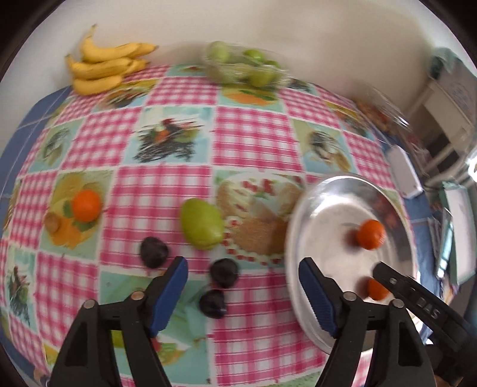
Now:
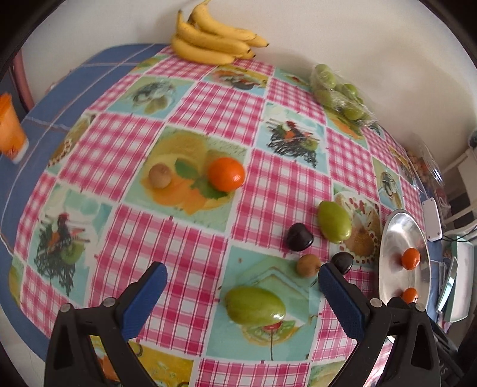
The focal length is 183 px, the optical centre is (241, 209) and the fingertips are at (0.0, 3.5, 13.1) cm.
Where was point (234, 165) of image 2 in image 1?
[86, 195]
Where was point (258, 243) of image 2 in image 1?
[121, 265]
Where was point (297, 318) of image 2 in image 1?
[178, 340]
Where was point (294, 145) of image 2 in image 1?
[167, 144]
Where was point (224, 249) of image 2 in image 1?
[96, 275]
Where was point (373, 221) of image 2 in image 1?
[293, 201]
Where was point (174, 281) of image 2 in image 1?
[71, 307]
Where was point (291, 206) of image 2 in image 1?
[154, 217]
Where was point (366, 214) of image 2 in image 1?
[278, 195]
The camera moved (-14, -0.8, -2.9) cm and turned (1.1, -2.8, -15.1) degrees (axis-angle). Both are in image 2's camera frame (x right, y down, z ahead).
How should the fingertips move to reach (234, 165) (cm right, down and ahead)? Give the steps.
In image 1: (86, 195)
Lens distortion: too large to triangulate
Depth ≈ 17.5 cm
Right of the camera = (x - centre x) · depth / focal length = (234 - 241) · 17.5 / 183 = -0.7 cm
Down from the camera = (y - centre y) · depth / focal length = (165 - 209) · 17.5 / 183 = -4.2 cm
Offset = (right, down, depth) - fingertips = (-0.7, -4.2, 17.5) - (0.0, 3.5, 13.1) = (-0.7, -7.7, 4.4) cm
Between the fingers? no
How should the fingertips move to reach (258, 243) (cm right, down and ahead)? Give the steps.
In image 1: (121, 265)
Lens distortion: too large to triangulate
Depth ≈ 18.2 cm
Right of the camera = (x - centre x) · depth / focal length = (258 - 241) · 18.2 / 183 = 1.7 cm
Down from the camera = (y - centre y) · depth / focal length = (243 - 209) · 18.2 / 183 = 3.4 cm
Offset = (right, down, depth) - fingertips = (1.7, 3.4, 18.2) - (0.0, 3.5, 13.1) = (1.7, -0.1, 5.1) cm
Between the fingers? no
